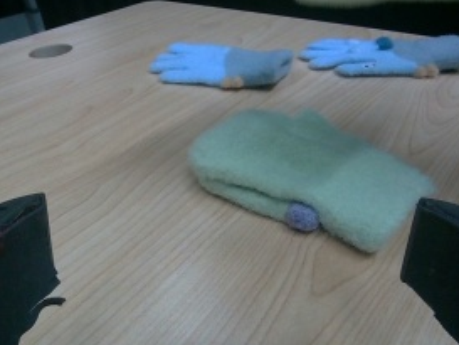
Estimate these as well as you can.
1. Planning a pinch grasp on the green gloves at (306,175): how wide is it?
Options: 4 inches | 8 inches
4 inches
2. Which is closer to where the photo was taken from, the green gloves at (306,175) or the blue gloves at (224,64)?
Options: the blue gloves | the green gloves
the green gloves
